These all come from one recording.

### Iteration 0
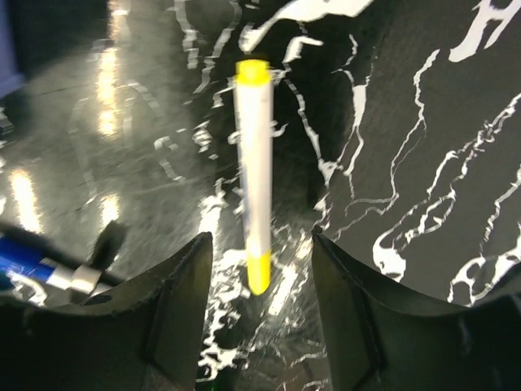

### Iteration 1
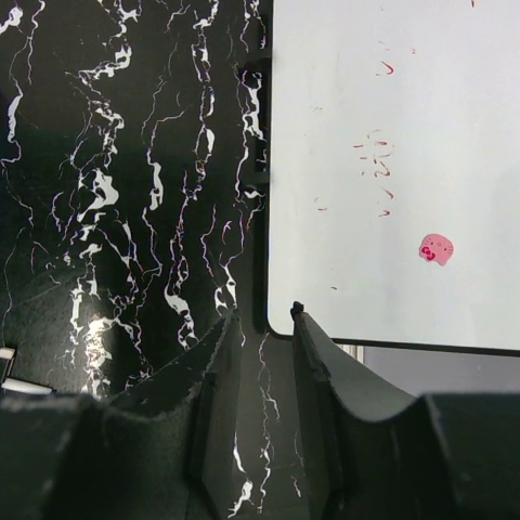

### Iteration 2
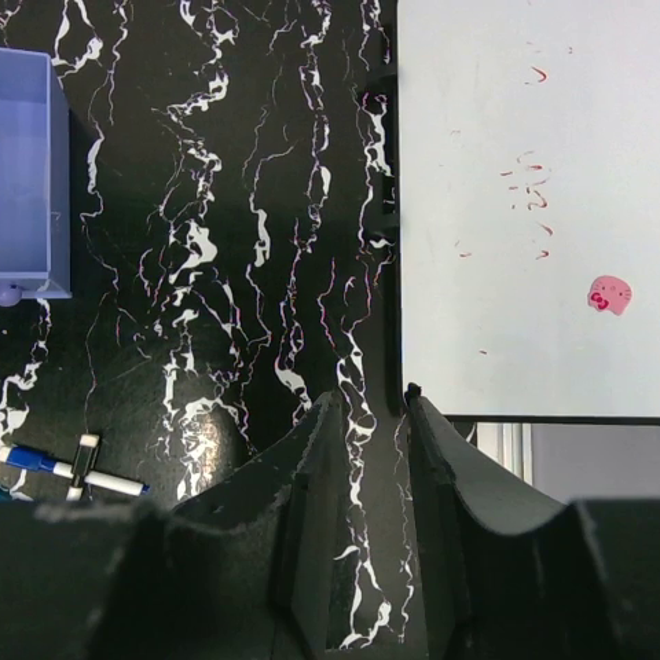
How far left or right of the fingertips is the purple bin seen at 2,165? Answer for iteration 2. Approximately 300 mm left.
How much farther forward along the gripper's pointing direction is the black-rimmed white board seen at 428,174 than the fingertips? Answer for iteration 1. Approx. 228 mm.
